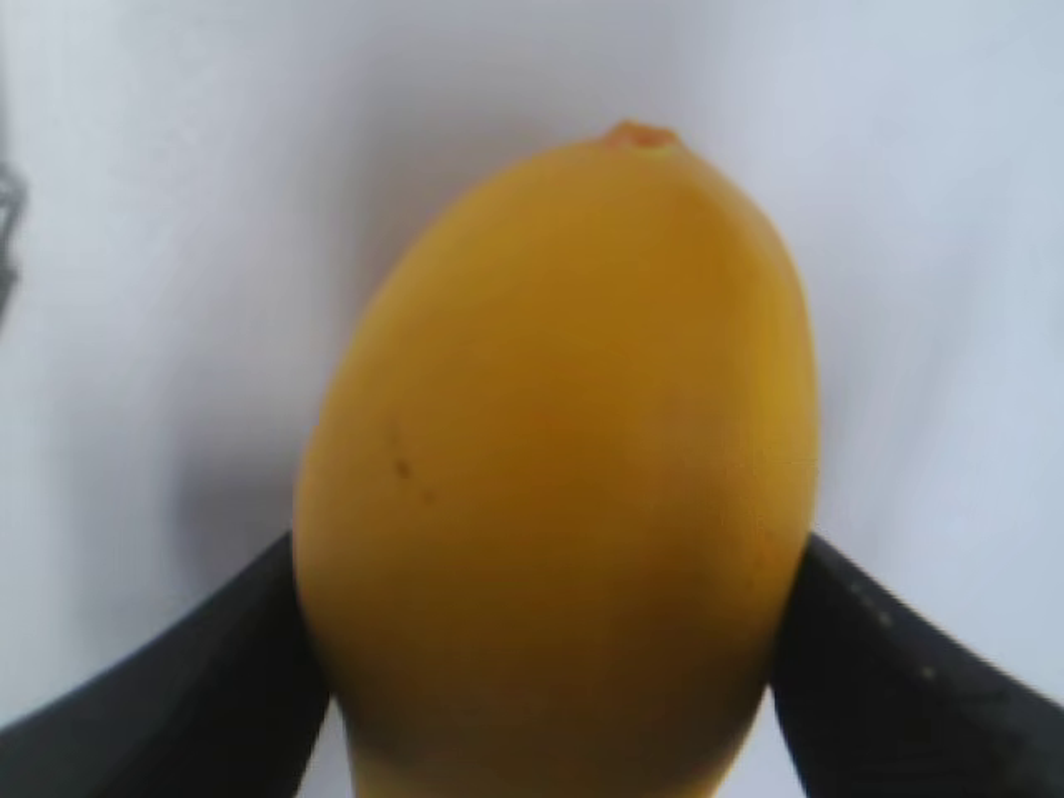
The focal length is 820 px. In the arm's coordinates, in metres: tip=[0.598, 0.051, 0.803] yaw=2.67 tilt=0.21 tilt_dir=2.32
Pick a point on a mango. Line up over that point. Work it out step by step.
Mango: pixel (566, 466)
Where the gripper would land: (550, 610)
Offset right in the image ≈ -0.005 m
Offset up in the image ≈ 0.040 m
Image right, in the arm's axes = (cos(yaw), sin(yaw)) = (cos(2.67), sin(2.67)) = (-0.891, 0.454)
Image up, in the arm's axes = (-sin(yaw), cos(yaw)) = (-0.454, -0.891)
Move = offset right · image right + offset up · image up = -0.005 · (-0.891, 0.454) + 0.040 · (-0.454, -0.891) = (-0.014, -0.038) m
Target = tip + move = (0.598, 0.051) + (-0.014, -0.038) = (0.584, 0.013) m
Distance to move = √((-0.014)² + (-0.038)²) = 0.040 m
Lined up before moving (within 0.02 m)? 0.040 ≥ 0.02, so no
